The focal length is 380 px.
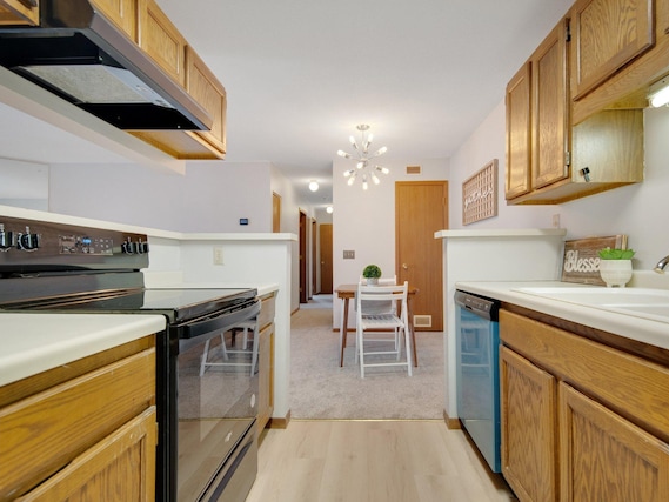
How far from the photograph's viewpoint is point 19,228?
113cm

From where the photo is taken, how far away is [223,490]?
1.27 meters

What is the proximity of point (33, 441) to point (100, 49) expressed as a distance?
1100mm

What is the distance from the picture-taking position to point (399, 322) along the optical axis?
10.6 ft

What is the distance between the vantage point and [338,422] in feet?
7.60

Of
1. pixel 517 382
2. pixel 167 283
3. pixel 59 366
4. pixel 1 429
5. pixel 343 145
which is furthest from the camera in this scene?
pixel 343 145

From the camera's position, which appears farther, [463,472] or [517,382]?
[463,472]

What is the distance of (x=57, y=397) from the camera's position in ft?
2.00

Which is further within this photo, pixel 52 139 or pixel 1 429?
pixel 52 139

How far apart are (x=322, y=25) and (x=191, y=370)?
2005mm

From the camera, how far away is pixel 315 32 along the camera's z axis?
7.37 feet

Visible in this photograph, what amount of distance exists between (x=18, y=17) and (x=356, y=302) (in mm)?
2916

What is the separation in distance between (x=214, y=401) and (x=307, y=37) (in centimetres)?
209

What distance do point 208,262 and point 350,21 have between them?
5.33 feet

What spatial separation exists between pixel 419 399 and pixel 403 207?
2.95 meters

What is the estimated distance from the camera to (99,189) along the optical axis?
17.6ft

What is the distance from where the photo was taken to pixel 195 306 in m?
1.08

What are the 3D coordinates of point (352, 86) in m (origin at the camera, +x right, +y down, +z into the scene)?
(0.14, -1.28, 2.93)

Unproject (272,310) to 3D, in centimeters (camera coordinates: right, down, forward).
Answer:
(-35, 34, 215)

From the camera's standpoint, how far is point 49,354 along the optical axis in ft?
1.90

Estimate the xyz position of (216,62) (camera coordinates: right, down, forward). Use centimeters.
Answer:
(-80, -128, 261)

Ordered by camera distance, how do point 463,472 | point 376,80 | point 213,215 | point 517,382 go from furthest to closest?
point 213,215 → point 376,80 → point 463,472 → point 517,382
